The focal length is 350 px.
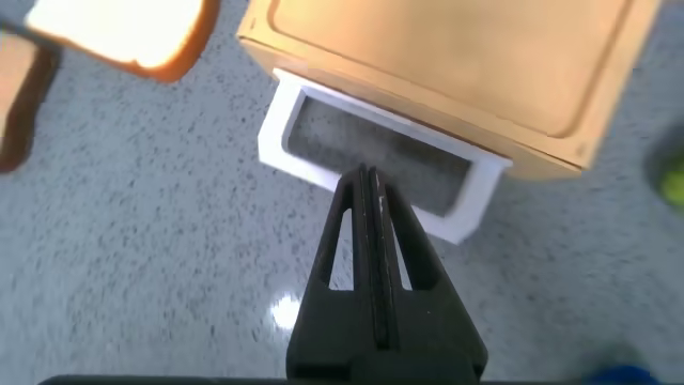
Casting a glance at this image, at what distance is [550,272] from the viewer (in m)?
0.24

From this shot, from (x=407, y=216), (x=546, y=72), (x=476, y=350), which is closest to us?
(x=476, y=350)

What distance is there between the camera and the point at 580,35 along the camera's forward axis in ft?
0.56

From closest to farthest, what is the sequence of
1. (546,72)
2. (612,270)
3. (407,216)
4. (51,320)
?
1. (407,216)
2. (546,72)
3. (612,270)
4. (51,320)

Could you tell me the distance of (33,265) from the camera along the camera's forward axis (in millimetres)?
281

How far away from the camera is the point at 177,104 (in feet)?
0.89

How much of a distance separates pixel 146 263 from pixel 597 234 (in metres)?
0.33

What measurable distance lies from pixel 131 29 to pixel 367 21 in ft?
0.62

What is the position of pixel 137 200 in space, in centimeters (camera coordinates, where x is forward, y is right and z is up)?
(27.3, -16.0, -0.3)

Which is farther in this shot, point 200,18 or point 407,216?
point 200,18

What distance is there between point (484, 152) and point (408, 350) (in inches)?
6.07

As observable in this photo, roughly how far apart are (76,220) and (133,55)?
0.460ft

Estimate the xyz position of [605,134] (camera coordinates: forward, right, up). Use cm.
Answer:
(23.8, 18.5, 4.3)

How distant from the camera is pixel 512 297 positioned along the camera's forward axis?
24.2 centimetres

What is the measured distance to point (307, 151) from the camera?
260 mm

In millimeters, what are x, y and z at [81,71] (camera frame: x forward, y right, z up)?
(282, -211, 103)

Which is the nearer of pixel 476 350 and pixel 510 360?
pixel 476 350

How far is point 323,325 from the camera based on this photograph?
0.240ft

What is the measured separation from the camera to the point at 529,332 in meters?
0.24

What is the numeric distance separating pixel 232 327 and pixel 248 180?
113 millimetres

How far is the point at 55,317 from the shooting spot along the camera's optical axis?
0.913 ft

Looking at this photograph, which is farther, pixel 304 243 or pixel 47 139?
pixel 47 139

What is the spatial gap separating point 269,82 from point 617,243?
0.27 meters
